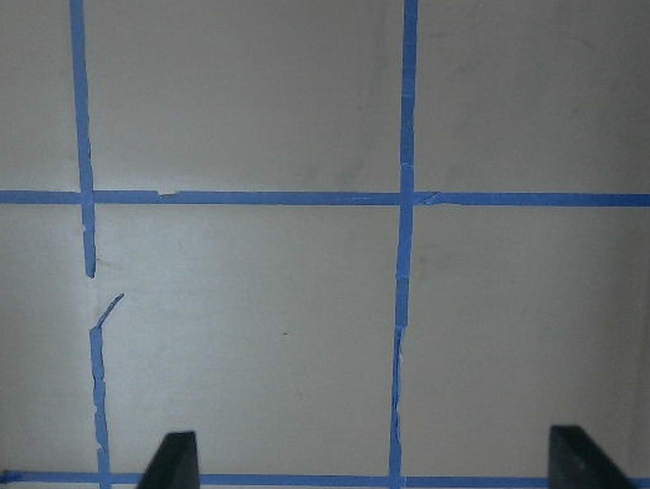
Estimate how far from the lens the surface at (93, 158) is. Report lengths in inches. Answer in a sentence. Relative to the camera, the surface at (93, 158) sits at a depth of 17.4 inches.
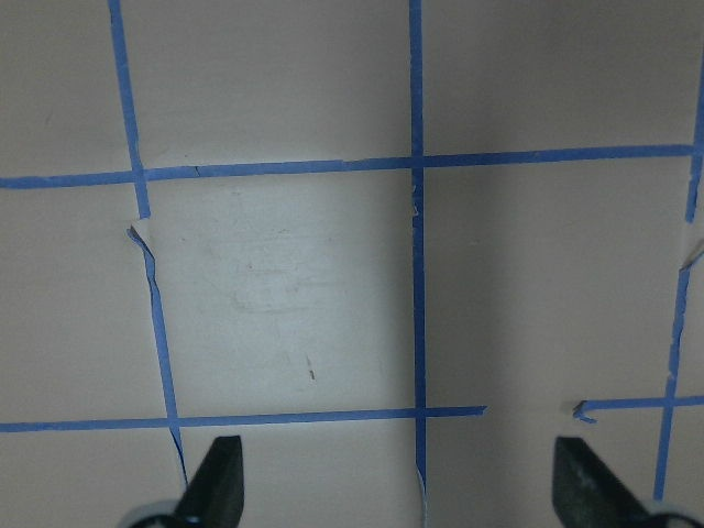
Estimate how far from the lens the surface at (664, 384) is. Report lengths in inches. Answer in a sentence. Relative to the camera, the surface at (664, 384) sits at a depth of 19.3 inches.
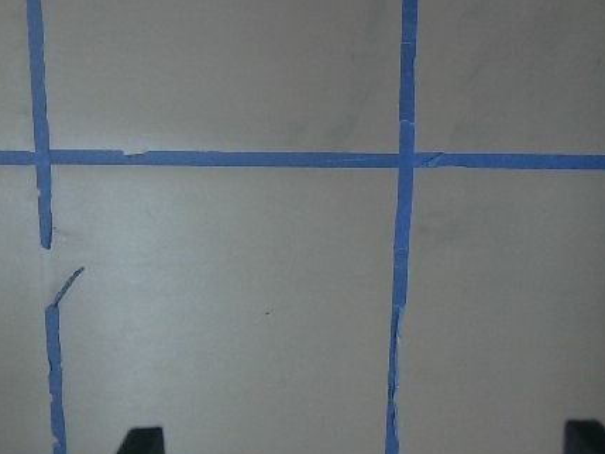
Estimate how far from the lens the surface at (391, 38) is. Report lengths in inches. Answer in a sentence. Relative to the camera, the surface at (391, 38) sits at a depth of 16.7 inches.
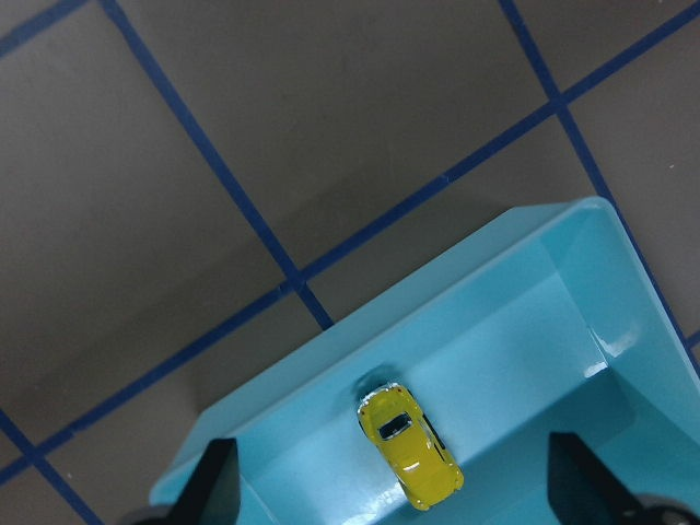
Estimate how far from the lens the surface at (416, 132) is. Report lengths in inches. Answer in a sentence. Relative to the camera, the surface at (416, 132) sits at a depth of 15.0 inches.
